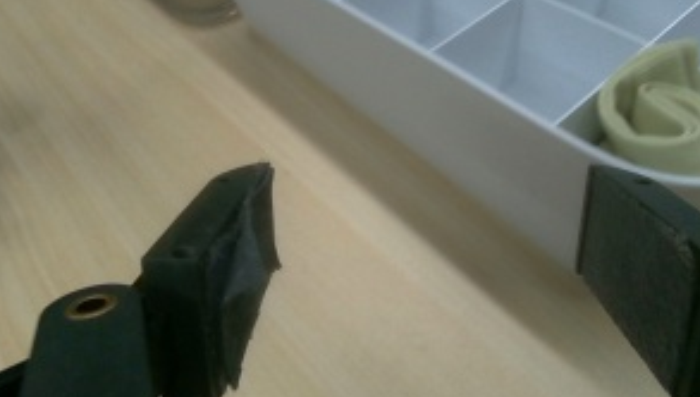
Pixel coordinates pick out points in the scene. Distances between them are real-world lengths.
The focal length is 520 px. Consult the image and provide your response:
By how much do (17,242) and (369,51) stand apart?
0.198 meters

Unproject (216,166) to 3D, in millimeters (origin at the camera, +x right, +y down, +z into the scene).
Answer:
(-68, -17, 271)

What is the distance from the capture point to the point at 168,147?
286mm

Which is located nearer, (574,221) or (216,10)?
(574,221)

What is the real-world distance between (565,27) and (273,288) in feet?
0.558

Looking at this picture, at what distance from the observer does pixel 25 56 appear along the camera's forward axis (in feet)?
1.184

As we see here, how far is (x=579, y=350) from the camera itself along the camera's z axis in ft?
0.612

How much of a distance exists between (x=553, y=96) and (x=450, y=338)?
0.133m

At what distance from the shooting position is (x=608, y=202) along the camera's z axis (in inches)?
3.54

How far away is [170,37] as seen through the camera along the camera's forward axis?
0.347 metres

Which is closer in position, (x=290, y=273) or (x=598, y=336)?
(x=598, y=336)

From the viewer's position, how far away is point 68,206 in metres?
0.273

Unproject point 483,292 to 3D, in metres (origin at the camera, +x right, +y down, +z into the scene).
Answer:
(0.053, 0.037, 0.206)

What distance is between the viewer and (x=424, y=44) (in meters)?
0.294

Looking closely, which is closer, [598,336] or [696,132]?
[696,132]

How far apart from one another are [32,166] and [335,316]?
200mm

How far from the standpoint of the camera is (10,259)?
260 mm
